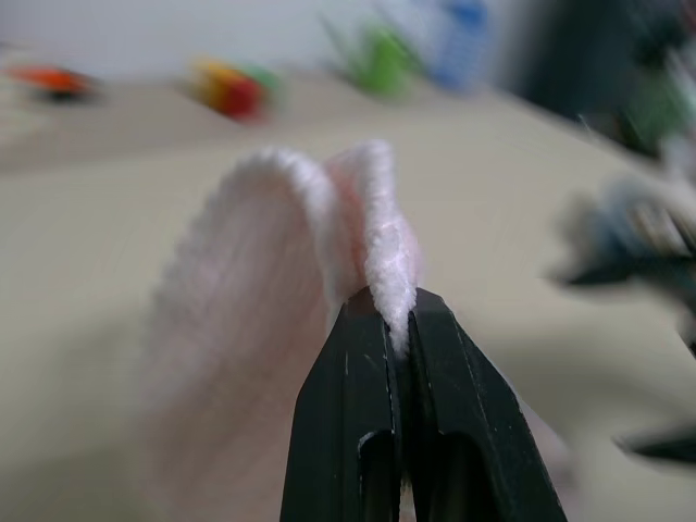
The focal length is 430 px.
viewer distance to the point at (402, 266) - 3.2 in.
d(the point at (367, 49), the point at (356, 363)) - 27.5 in.
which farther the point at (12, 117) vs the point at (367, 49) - The point at (367, 49).
